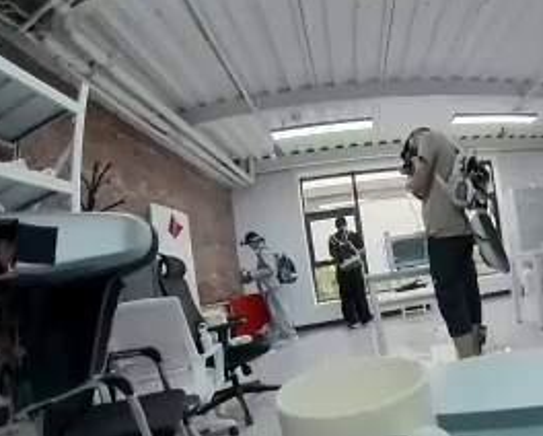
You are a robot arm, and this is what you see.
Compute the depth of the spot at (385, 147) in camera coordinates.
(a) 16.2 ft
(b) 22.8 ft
a
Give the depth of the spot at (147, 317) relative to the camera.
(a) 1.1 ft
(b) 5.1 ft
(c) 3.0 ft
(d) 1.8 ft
b
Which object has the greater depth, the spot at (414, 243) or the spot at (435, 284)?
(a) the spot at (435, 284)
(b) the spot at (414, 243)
b
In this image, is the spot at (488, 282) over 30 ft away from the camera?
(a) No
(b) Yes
a
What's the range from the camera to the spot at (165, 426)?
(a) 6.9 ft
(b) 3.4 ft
b
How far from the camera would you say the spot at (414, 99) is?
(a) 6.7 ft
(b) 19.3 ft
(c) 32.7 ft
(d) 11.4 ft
d
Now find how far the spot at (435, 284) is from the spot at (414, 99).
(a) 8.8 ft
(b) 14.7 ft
a
